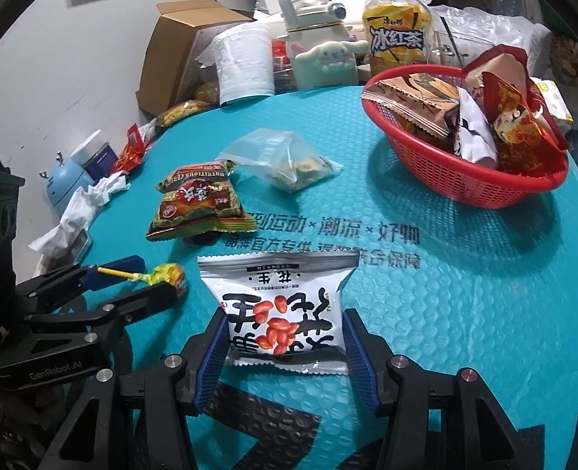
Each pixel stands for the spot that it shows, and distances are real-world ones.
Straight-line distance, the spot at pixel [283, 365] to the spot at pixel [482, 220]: 16 centimetres.
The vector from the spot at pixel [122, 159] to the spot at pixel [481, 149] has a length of 45 centimetres.
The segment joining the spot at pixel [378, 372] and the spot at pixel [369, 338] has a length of 2 centimetres.
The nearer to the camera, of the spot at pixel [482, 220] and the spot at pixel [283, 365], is the spot at pixel [283, 365].
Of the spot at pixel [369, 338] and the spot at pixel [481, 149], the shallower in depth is the spot at pixel [369, 338].
